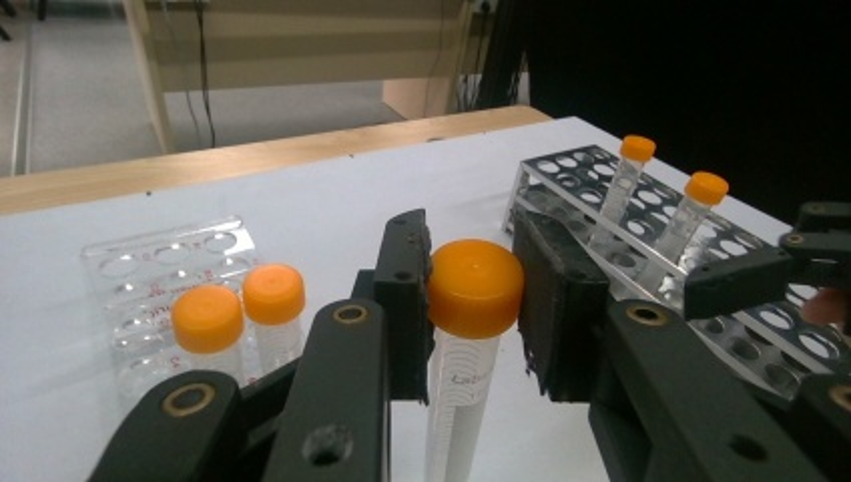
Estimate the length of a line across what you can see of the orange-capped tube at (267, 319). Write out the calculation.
Physical size ~ 1.6 cm
Edges: (249, 319), (298, 319)
Size in the image = 298 - 249 = 49 px
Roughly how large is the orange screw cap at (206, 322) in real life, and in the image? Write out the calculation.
Physical size ~ 2.2 cm
Edges: (206, 286), (206, 352)
Size in the image = 352 - 286 = 66 px
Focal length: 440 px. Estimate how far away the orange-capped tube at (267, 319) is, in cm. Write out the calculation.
Distance = focal length * physical size / size in the image = 440 * 1.6 / 49 = 14.4 cm
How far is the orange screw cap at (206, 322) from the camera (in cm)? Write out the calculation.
Distance = focal length * physical size / size in the image = 440 * 2.2 / 66 = 14.7 cm
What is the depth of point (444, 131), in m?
0.626
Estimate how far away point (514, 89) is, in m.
1.612
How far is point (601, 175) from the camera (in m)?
0.369
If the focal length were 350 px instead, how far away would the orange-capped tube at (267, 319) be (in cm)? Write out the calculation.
Distance = focal length * physical size / size in the image = 350 * 1.6 / 49 = 11.4 cm
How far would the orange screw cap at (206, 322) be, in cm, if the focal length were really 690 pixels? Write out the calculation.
Distance = focal length * physical size / size in the image = 690 * 2.2 / 66 = 23.0 cm
